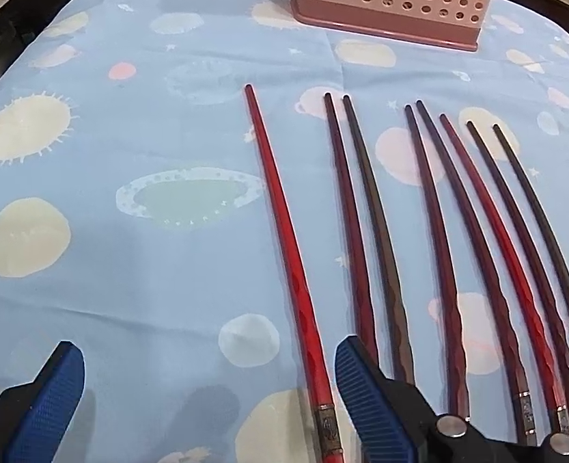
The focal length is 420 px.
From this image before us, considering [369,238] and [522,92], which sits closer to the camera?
[369,238]

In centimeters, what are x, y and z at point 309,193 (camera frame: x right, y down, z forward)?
(1.3, -1.9, 21.9)

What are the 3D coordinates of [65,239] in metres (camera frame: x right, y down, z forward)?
(-0.104, 0.004, 0.183)

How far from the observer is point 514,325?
0.618 feet

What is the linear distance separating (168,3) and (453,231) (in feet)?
1.031

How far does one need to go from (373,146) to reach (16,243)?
0.207m

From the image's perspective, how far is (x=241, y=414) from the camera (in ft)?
0.492

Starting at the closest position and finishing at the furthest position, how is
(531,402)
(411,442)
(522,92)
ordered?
1. (411,442)
2. (531,402)
3. (522,92)

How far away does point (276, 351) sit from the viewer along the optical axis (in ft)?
0.550

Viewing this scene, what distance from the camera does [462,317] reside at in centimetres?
18.7

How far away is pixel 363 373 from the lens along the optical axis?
0.100 m

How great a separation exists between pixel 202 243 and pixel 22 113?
0.533ft

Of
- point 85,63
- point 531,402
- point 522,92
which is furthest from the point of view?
point 522,92

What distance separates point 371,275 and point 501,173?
0.134m

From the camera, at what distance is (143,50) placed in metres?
0.285

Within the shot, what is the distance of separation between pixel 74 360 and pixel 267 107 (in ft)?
0.655

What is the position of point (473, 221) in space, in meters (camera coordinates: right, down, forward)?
(0.107, -0.005, 0.220)

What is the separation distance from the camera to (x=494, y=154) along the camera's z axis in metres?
0.264

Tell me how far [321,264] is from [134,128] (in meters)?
0.135

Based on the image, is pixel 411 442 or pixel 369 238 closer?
pixel 411 442

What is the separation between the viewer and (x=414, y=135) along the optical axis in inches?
10.18

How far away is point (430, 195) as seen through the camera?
8.97 inches

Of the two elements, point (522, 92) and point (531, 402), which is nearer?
point (531, 402)
